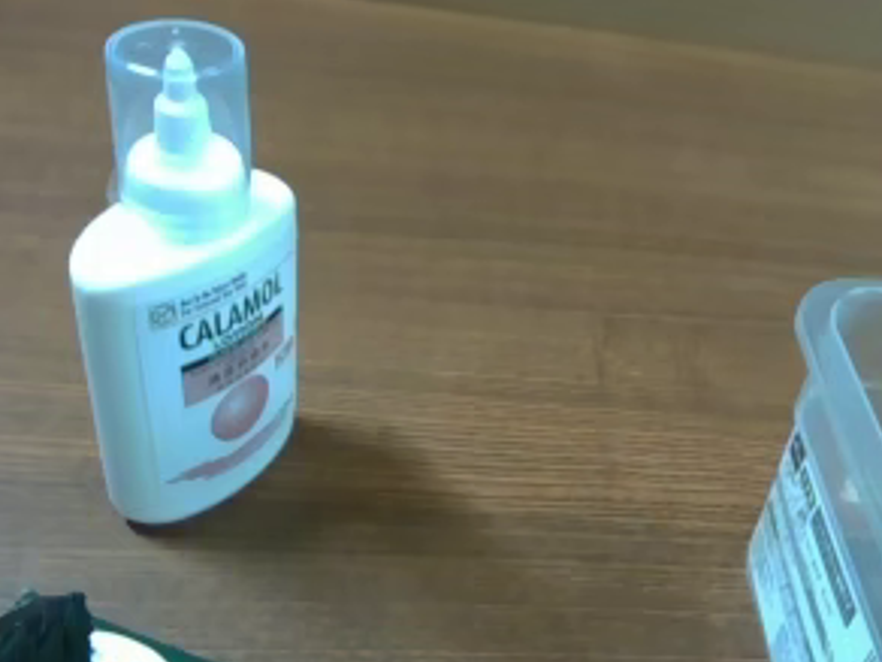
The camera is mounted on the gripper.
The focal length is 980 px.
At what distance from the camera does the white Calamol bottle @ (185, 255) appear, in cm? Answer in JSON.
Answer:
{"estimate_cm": 22.9}
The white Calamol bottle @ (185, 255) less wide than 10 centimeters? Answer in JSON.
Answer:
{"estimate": true}
